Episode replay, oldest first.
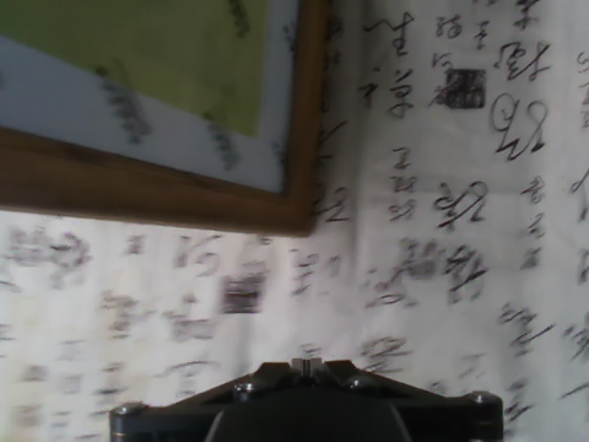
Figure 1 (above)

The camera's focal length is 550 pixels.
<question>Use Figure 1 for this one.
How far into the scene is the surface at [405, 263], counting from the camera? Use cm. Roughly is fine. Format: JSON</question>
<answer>{"result_cm": 42}</answer>
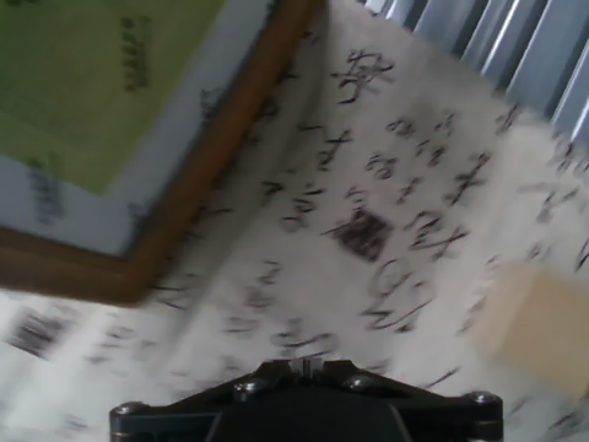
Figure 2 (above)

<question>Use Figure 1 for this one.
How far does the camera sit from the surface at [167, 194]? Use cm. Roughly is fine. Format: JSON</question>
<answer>{"result_cm": 28}</answer>
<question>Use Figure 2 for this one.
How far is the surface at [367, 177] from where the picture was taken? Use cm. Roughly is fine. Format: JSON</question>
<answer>{"result_cm": 39}</answer>
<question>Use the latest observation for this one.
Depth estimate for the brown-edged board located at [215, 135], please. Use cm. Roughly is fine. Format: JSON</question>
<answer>{"result_cm": 37}</answer>
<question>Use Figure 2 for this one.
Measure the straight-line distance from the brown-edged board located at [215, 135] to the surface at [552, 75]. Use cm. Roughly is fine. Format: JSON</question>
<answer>{"result_cm": 25}</answer>
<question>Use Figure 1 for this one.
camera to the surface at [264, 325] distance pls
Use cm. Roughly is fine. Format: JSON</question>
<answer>{"result_cm": 43}</answer>
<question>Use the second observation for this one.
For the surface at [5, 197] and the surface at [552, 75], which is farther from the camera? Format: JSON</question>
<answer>{"result": "surface at [552, 75]"}</answer>
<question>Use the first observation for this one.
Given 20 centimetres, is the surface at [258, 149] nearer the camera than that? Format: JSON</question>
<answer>{"result": false}</answer>
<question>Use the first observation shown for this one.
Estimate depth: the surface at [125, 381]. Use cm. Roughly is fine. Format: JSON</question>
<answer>{"result_cm": 43}</answer>
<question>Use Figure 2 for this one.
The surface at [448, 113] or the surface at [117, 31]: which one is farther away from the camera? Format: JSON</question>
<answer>{"result": "surface at [448, 113]"}</answer>
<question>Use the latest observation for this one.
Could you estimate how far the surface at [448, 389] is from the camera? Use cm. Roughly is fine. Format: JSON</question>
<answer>{"result_cm": 39}</answer>
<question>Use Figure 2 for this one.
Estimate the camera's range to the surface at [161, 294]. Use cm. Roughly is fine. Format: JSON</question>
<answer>{"result_cm": 39}</answer>
